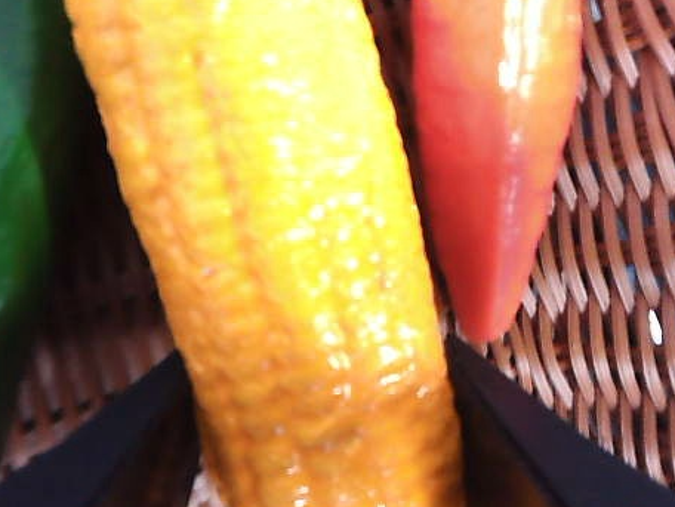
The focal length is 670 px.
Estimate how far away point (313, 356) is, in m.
0.091
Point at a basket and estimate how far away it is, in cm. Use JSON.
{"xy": [649, 334], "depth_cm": 13.6}
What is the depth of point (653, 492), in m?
0.073
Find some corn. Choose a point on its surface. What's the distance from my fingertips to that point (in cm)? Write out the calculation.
Where the fingertips would meet: at (331, 355), depth ≈ 12.3 cm
Corn: at (224, 43), depth ≈ 8.6 cm
Forward = object depth - fingertip depth = 8.6 - 12.3 = -3.7 cm
Right of the fingertips ≈ -1.4 cm
Down from the fingertips ≈ -4.9 cm
Total distance = √(forward² + right² + down²) = √((-3.7)² + (-1.4)² + (-4.9)²) = 6.3 cm
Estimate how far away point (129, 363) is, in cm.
14.0
